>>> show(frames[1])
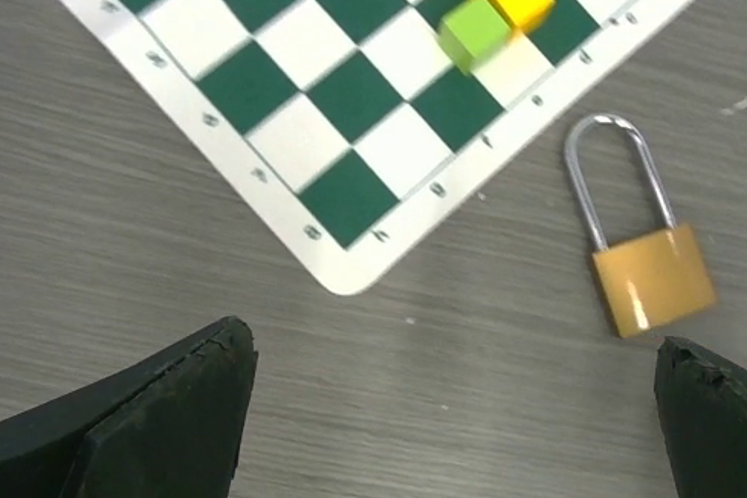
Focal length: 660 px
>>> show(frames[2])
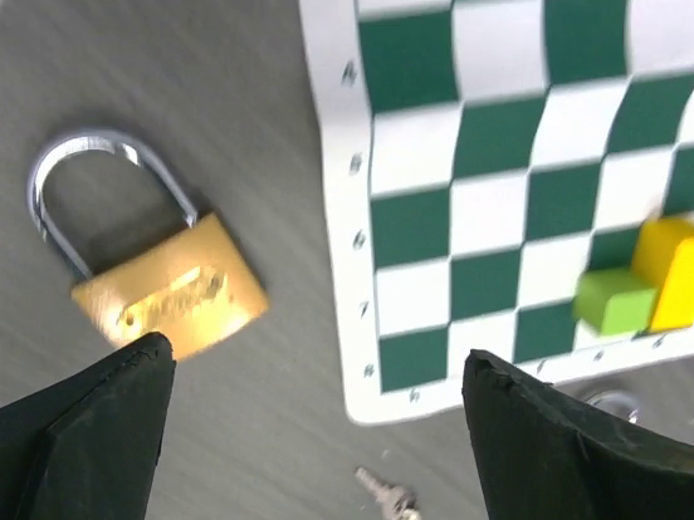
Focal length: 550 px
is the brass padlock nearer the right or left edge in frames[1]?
right
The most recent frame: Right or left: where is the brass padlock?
left
